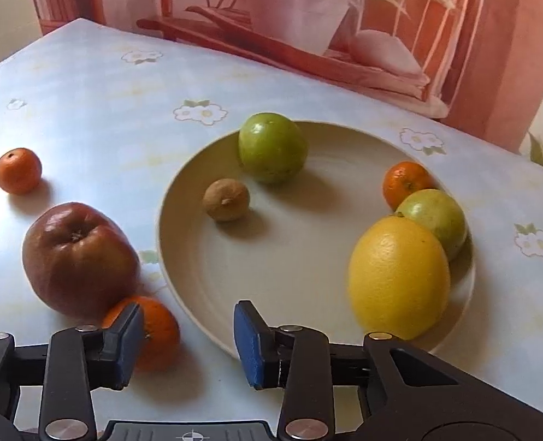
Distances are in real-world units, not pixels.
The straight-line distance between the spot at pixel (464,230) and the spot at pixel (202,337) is 17 cm.
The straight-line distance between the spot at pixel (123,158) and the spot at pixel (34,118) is 12 cm.
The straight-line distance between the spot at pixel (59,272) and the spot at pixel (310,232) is 15 cm.
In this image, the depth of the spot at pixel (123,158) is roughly 30 cm.
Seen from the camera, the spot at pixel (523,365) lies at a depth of 21 cm.
